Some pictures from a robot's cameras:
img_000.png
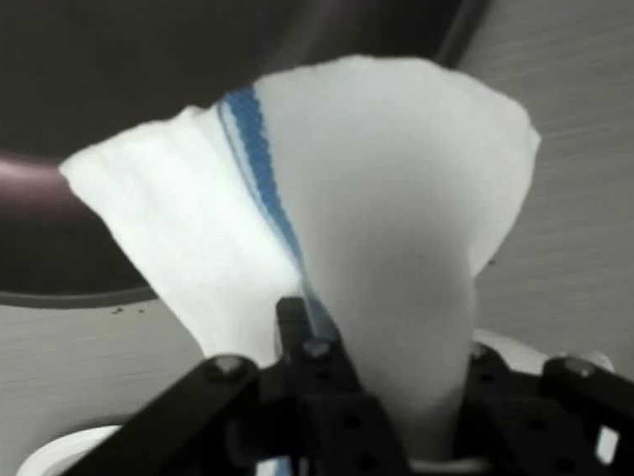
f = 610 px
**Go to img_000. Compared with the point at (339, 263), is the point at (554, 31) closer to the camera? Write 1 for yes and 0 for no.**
0

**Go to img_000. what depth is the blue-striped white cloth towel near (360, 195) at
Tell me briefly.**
I'd say 135 mm.

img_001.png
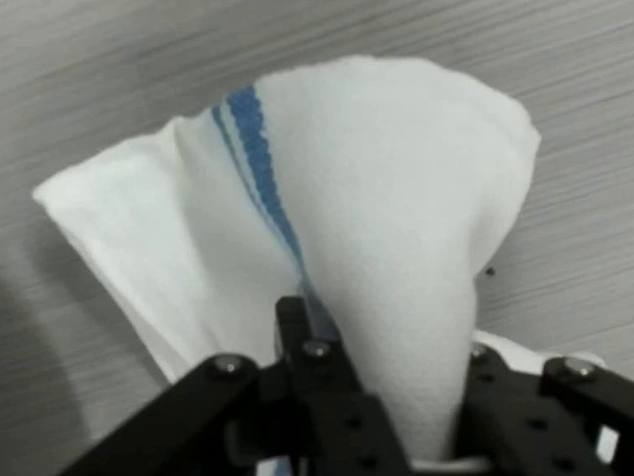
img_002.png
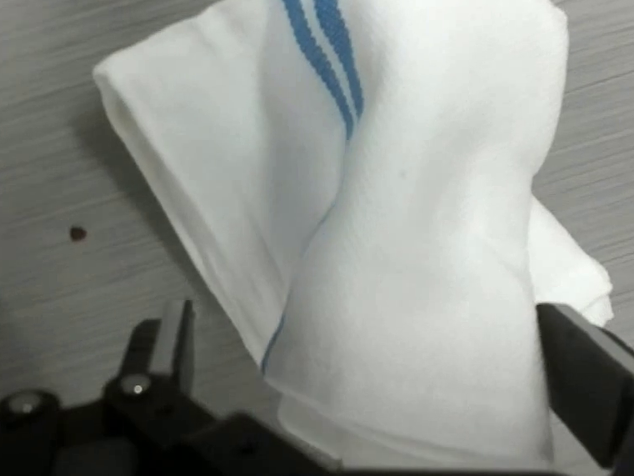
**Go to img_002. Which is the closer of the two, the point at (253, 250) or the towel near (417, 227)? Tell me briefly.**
That's the towel near (417, 227).

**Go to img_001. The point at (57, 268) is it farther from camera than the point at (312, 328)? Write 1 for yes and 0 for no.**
1

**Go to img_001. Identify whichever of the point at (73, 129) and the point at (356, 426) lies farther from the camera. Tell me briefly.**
The point at (73, 129) is further away.

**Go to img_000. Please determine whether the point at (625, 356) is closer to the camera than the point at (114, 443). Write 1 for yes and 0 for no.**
0

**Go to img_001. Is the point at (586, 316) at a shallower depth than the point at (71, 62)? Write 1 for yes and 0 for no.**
0

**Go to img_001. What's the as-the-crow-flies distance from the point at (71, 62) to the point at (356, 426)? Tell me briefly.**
Just about 147 mm.

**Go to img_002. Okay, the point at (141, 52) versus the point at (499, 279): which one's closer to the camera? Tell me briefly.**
The closer one is the point at (499, 279).

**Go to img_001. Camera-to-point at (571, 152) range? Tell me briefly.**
The camera is 204 mm from the point at (571, 152).

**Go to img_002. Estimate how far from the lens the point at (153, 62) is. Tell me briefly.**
It's 186 mm away.

